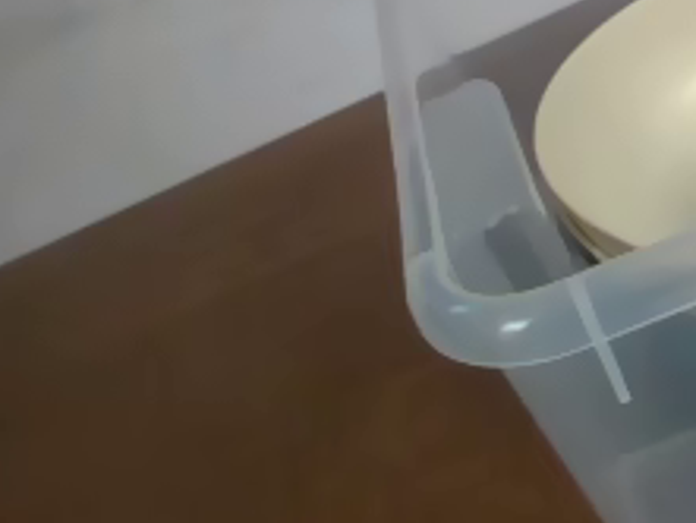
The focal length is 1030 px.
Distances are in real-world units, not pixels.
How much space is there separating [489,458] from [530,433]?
16 millimetres

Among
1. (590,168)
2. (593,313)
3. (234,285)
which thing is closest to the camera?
(593,313)

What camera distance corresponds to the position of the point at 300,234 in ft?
1.765

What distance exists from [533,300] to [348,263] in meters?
0.315

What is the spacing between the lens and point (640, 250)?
0.173 metres

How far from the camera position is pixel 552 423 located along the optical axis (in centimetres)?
19.7

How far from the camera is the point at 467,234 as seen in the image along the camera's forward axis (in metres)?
0.215

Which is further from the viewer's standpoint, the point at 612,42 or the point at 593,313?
the point at 612,42

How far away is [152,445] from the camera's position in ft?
1.478

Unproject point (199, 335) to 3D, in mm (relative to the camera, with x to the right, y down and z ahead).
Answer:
(-70, 34, 504)

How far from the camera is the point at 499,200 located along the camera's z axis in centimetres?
26.0

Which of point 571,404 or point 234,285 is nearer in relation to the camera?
point 571,404

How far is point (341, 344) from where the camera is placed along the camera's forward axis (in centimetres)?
44.4

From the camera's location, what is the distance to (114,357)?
1.720ft

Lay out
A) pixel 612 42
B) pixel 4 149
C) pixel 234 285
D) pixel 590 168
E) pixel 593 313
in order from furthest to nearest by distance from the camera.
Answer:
pixel 4 149 → pixel 234 285 → pixel 612 42 → pixel 590 168 → pixel 593 313

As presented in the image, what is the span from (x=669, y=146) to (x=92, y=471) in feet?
0.907

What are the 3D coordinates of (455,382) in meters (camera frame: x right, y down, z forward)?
(0.041, 0.045, 0.389)

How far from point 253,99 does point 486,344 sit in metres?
0.473

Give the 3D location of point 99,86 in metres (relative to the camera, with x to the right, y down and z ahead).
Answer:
(-0.150, -0.107, 0.628)

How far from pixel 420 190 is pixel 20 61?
468mm

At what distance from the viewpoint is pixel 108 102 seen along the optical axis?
633 mm

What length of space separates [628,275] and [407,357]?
24.4 cm

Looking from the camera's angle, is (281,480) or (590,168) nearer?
(590,168)
